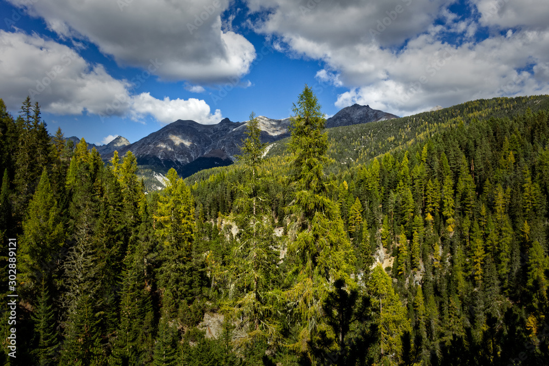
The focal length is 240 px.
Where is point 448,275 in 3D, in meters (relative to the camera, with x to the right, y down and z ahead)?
(39.76, 21.23, 55.38)

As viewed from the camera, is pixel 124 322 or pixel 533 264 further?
pixel 533 264

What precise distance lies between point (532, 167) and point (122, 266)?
10258 centimetres

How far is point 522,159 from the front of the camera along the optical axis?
2820 inches

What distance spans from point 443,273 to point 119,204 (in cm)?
6939

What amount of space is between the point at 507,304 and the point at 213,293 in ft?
188

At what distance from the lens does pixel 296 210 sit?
12422mm

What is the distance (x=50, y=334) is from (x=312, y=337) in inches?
897

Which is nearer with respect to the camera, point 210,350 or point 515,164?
point 210,350

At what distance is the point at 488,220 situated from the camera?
58.5 m

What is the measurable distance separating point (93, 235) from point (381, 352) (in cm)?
3220

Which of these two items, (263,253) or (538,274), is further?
(538,274)

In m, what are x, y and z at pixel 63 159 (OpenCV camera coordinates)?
(-36.08, -3.95, 41.47)

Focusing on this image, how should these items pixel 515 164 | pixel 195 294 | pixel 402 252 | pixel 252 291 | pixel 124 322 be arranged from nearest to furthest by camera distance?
pixel 252 291 < pixel 124 322 < pixel 195 294 < pixel 402 252 < pixel 515 164

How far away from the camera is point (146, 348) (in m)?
23.3

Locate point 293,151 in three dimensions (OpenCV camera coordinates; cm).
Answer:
(102, -166, 1265)

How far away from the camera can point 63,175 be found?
37.6 metres

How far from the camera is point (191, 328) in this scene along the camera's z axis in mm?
28312

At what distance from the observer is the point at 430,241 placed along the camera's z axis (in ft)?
208

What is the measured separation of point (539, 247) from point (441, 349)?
60911 mm

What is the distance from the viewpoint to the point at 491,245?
55375mm

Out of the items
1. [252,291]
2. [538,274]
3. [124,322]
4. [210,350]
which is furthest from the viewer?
[538,274]

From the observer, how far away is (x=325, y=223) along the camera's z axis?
38.2ft
